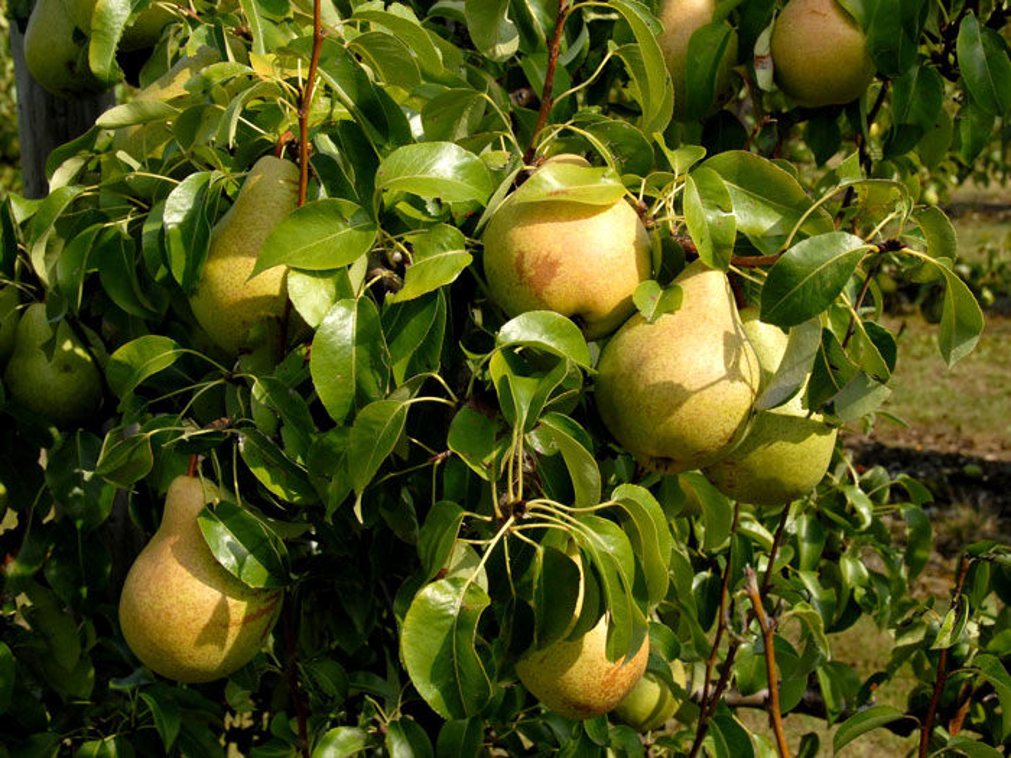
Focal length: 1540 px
Q: What is the true length of the green leaf near <447, 647>, not its size in pixels? Use cm. A rough figure will do. Digits only.
A: 6
Q: the ripe pear near <680, 379>, width
Use cm. A rough figure will do. Digits only.
A: 8
Q: Where along the depth axis is the green leaf near <447, 647>, counting from the camera? Use cm. A rough figure will do. Digits only.
A: 72
